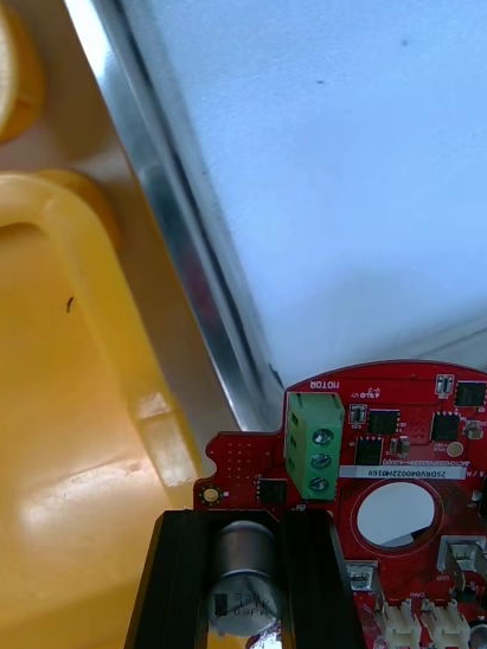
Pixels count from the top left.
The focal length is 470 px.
How much farther off is the spot at <107, 411> than the spot at <197, 120>? In m, please. Answer: roughly 0.050 meters
distance camera the spot at <429, 90>
In m, please. Answer: roughly 0.198 meters
For this image, determine the depth of the spot at <359, 162>. In m, please. Answer: roughly 0.206 meters
